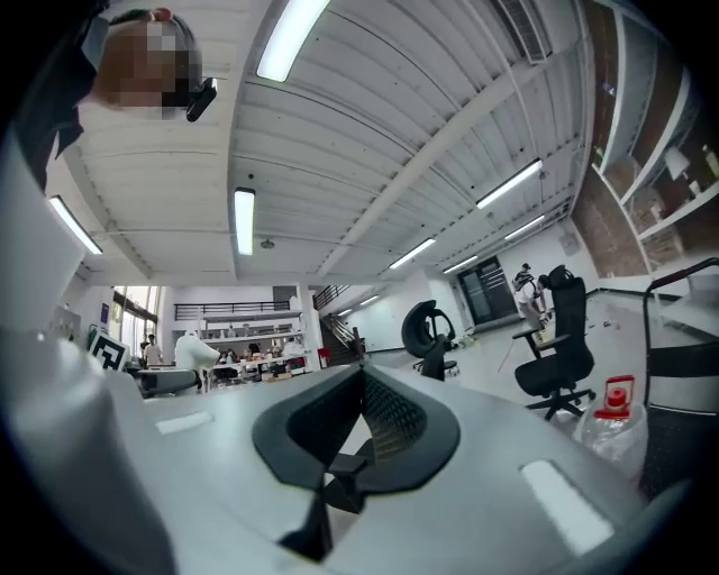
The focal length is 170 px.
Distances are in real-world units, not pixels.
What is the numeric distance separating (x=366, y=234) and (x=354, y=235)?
1.132ft

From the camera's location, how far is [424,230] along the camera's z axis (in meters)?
3.332

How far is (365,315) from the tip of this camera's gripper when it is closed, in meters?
5.882

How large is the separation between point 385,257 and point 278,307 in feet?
12.565

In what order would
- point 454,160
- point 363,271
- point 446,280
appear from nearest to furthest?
point 454,160
point 363,271
point 446,280

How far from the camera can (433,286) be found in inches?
187.69

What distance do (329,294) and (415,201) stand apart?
434.6 cm

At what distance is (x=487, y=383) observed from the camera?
1877mm

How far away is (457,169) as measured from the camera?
1.904 m

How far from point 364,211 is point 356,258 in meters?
1.482

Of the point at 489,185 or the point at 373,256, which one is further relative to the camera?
the point at 373,256

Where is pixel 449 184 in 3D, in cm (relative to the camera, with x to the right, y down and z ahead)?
(127.0, -146.8, 217.9)

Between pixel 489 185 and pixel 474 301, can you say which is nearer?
pixel 489 185

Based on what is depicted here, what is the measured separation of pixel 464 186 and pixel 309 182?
7.567ft

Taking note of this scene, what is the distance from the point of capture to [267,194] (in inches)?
66.80

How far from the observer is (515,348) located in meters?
2.556

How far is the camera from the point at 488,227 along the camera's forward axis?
3.667 metres

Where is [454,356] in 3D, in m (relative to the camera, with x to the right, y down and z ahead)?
(2.118, 1.751, 3.565)

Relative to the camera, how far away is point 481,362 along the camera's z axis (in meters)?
2.678

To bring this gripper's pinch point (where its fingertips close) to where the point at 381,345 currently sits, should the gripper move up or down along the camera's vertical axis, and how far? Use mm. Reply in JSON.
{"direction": "down", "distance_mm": 2058}

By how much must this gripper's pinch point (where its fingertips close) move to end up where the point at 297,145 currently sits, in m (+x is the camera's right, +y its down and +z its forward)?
(-0.631, -1.346, 1.169)

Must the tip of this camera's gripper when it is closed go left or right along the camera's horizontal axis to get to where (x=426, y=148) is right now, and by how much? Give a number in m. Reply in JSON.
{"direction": "right", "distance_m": 0.679}

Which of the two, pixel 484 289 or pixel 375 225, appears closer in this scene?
pixel 375 225

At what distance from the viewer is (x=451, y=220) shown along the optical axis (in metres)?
3.170

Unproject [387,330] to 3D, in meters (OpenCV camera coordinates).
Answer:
(0.721, 1.567, 5.388)

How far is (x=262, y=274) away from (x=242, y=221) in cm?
209.0

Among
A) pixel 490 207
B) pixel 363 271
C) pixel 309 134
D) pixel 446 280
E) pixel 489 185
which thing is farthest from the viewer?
pixel 446 280
